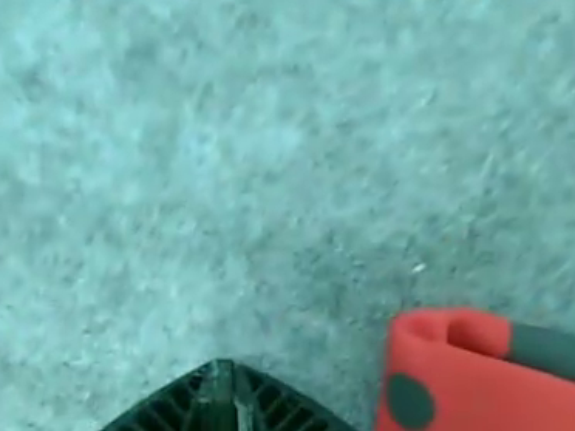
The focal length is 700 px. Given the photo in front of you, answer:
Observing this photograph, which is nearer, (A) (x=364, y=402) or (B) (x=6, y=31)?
(B) (x=6, y=31)

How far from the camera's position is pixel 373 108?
114 mm

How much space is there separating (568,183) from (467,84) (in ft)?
0.08

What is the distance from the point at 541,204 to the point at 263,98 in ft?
0.17

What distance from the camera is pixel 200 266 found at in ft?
0.39

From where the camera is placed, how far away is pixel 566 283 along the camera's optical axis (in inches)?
4.94

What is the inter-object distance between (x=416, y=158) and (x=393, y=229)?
0.01m

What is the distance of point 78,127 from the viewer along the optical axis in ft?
0.36

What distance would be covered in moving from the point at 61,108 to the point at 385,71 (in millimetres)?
51

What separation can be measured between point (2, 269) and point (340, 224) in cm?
5.7

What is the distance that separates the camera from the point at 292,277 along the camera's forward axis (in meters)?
0.12

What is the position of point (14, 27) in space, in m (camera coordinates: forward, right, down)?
(0.106, -0.041, -0.028)

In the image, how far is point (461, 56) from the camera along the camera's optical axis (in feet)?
0.37

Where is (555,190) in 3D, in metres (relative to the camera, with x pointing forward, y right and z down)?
(0.121, 0.045, -0.004)

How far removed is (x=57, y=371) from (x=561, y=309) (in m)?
0.09

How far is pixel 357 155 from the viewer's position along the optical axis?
0.12m

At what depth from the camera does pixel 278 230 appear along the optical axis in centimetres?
11.8

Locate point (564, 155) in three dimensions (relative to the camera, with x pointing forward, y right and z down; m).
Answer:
(0.119, 0.046, -0.010)

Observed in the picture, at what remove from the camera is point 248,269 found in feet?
0.39
